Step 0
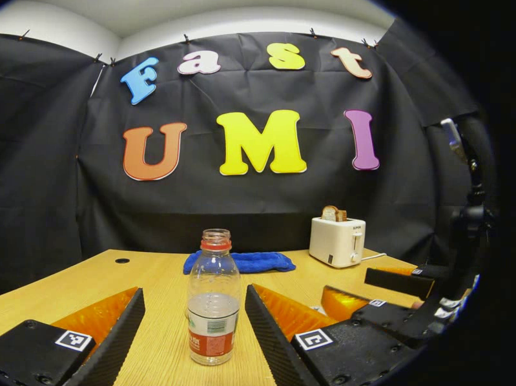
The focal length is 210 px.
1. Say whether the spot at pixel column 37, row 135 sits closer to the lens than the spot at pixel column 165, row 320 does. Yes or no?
no
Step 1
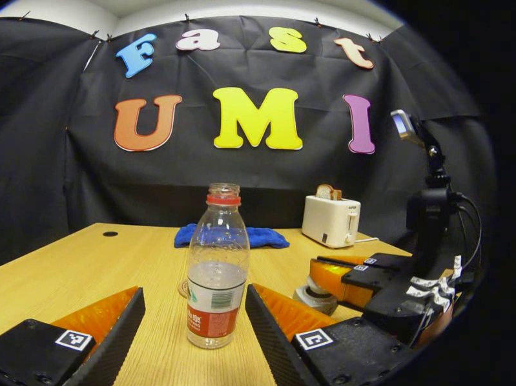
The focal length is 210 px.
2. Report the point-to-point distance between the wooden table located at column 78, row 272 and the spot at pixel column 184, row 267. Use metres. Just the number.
0.228
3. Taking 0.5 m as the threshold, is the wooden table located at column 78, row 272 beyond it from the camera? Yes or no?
no
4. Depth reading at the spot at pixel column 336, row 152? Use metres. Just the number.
0.785
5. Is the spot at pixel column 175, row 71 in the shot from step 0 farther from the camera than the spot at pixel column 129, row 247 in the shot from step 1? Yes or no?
yes
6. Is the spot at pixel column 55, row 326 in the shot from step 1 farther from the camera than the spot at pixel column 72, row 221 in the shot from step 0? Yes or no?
no
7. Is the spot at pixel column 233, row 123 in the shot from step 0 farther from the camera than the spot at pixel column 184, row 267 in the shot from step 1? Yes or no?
yes
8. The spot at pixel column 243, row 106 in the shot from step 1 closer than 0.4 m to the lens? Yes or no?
no
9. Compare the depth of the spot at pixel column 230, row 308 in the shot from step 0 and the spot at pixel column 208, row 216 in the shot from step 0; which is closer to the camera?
spot at pixel column 230, row 308 in the shot from step 0
